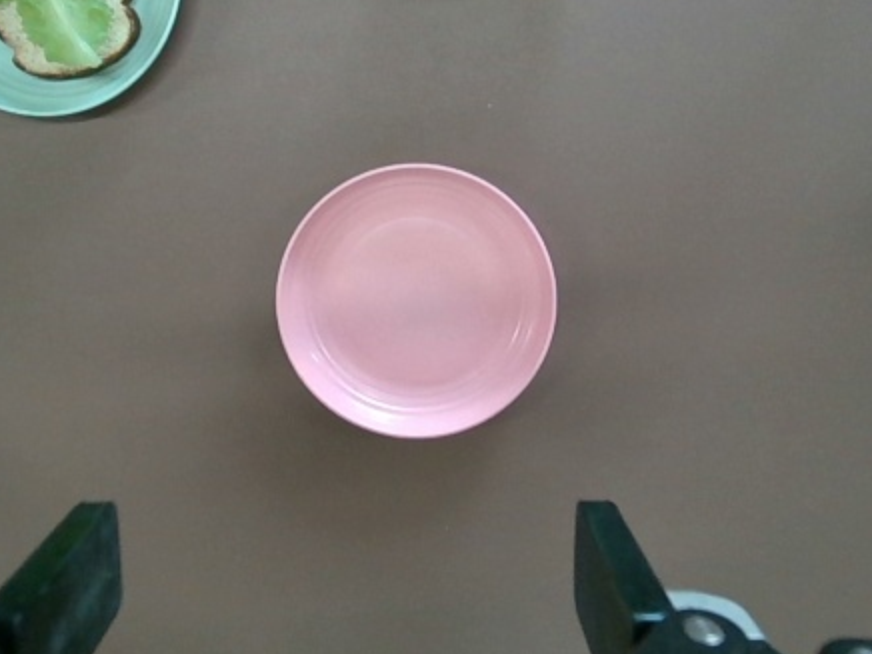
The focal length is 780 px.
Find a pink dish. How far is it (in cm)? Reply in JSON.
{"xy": [417, 301], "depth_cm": 56.7}
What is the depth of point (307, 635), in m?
0.600
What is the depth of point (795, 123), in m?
0.551
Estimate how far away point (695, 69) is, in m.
0.548
